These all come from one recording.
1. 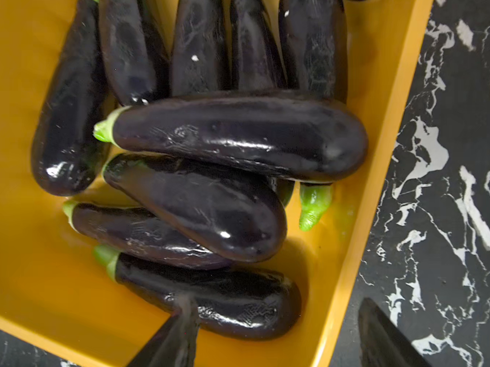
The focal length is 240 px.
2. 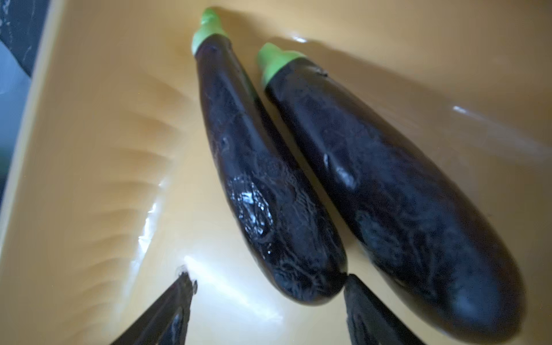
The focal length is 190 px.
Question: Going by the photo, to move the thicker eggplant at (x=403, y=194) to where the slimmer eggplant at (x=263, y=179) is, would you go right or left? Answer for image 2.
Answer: left

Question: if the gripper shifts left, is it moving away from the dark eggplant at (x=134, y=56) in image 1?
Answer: no

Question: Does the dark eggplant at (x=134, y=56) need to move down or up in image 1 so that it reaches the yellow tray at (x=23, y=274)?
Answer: down

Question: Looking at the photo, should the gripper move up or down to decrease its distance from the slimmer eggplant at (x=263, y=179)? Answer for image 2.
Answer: up

